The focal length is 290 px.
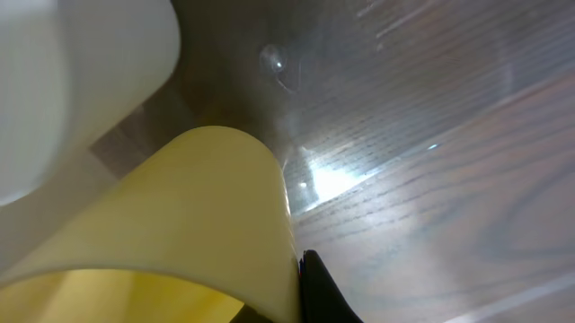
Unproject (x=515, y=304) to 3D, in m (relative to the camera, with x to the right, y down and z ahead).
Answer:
(0.155, 0.098, 0.199)

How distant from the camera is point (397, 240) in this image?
0.177m

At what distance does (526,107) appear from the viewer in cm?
14.4

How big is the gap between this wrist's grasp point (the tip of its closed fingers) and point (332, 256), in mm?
94

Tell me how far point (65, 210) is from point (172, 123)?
0.089 meters

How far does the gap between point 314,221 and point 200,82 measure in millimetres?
97

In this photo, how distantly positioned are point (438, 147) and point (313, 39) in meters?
0.085

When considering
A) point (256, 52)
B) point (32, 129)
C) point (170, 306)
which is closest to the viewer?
point (32, 129)

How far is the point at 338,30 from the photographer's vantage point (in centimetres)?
13.0

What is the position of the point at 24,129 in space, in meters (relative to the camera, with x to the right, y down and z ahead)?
(-0.056, -0.007, 0.061)

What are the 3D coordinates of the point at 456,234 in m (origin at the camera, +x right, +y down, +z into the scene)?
(0.101, 0.044, 0.175)

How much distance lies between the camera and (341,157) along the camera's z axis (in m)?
0.155

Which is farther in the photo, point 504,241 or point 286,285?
point 504,241

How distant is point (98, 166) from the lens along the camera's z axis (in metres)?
0.157

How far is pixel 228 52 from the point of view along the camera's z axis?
0.134m

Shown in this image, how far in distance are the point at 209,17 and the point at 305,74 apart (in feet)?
0.162

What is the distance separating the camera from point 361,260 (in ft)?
0.601

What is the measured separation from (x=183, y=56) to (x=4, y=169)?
0.287ft

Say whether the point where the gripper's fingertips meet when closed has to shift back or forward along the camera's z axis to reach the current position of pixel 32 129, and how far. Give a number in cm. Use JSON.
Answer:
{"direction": "back", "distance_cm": 3.4}

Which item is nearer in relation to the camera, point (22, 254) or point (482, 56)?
point (482, 56)

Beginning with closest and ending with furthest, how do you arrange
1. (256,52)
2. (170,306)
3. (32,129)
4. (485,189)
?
(32,129) → (170,306) → (256,52) → (485,189)

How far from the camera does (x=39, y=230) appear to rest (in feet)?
0.569

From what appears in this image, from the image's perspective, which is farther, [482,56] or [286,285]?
[482,56]

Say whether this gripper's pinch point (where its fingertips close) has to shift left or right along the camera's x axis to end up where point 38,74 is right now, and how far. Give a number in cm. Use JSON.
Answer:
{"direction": "left", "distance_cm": 4.9}

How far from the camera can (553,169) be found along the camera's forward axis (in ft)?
0.517

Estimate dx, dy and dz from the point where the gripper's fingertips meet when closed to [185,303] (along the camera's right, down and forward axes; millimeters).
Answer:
(-38, 19, 13)

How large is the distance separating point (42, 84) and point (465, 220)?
0.197m
